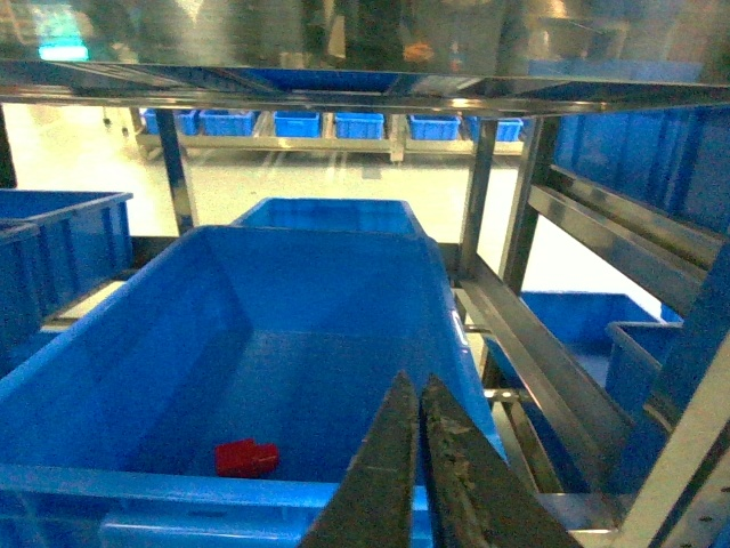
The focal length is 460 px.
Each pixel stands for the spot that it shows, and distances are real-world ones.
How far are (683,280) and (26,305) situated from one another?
2.961 ft

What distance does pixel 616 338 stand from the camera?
2.497ft

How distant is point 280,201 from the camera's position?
1.01m

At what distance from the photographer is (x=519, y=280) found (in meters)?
1.04

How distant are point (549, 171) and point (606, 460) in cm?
64.0

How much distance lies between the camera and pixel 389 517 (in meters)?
0.06

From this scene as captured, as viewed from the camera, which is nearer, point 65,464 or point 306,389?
point 65,464

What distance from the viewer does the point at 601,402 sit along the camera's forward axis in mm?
529

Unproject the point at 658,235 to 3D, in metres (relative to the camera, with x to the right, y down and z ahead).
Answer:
(0.384, -0.068, 0.607)

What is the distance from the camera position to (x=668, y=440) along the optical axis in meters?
0.35

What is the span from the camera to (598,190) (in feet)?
2.55

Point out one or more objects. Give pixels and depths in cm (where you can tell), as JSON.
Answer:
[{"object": "blue box", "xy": [172, 344], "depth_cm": 52.6}, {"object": "red block", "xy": [245, 458], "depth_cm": 44.2}, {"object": "steel tier", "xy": [343, 86]}, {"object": "steel rail", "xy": [536, 355], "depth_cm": 70.7}]

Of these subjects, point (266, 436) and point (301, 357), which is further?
point (301, 357)

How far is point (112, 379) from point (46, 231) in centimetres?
47.1

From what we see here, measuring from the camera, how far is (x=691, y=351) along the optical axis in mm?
329

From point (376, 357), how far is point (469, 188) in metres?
0.53

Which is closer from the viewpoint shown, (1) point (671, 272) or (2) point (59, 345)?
(2) point (59, 345)

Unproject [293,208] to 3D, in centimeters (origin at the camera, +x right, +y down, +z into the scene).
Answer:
(-17.1, -17.4, 102.0)
